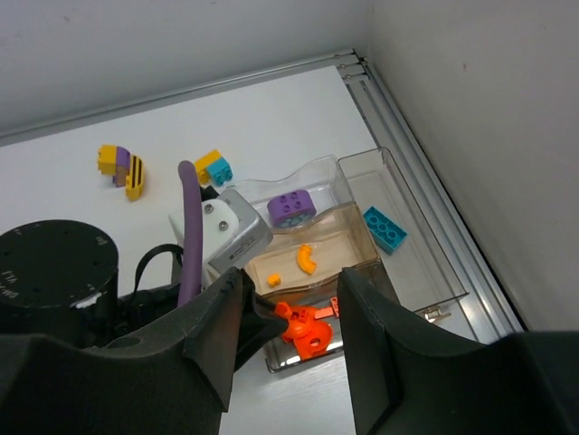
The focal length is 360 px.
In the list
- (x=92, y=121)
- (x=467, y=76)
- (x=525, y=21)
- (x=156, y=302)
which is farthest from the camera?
(x=92, y=121)

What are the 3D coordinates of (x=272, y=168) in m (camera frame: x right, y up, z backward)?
(-0.033, 0.081, -0.559)

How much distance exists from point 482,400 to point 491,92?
472 millimetres

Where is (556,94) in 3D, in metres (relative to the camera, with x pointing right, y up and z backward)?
(0.257, 0.122, -0.344)

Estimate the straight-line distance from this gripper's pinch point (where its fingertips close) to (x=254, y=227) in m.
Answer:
0.071

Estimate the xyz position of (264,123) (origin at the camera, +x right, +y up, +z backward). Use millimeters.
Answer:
(-49, 162, -600)

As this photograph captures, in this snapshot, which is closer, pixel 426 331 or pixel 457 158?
pixel 426 331

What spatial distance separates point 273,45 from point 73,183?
427mm

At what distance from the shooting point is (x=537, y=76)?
0.359 metres

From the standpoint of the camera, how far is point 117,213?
1.744 ft

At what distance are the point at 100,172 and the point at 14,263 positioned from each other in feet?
1.494

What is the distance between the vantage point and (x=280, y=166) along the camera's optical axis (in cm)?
56.0

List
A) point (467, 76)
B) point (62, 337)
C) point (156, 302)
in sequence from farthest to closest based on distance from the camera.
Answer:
point (467, 76)
point (156, 302)
point (62, 337)

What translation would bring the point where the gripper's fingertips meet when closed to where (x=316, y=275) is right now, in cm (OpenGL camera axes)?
(3.2, -5.0, -32.9)

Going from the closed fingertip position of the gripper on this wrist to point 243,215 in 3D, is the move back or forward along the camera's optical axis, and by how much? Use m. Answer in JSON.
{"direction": "forward", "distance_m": 0.066}

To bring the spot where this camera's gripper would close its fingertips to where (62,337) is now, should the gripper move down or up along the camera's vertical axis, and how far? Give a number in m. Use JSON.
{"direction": "down", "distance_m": 0.032}

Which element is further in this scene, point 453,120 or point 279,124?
point 279,124

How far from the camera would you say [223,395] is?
10.3 centimetres

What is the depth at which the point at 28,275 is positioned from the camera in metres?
0.158

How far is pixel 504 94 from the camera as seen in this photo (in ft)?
1.334

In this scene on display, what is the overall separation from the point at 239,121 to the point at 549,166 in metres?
0.444

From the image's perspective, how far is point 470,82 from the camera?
1.490 feet

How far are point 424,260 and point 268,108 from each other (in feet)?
1.177

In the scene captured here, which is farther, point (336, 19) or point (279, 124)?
point (336, 19)

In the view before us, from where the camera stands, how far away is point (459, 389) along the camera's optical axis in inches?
1.90

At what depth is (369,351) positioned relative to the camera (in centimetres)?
8.7

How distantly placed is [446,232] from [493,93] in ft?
0.646
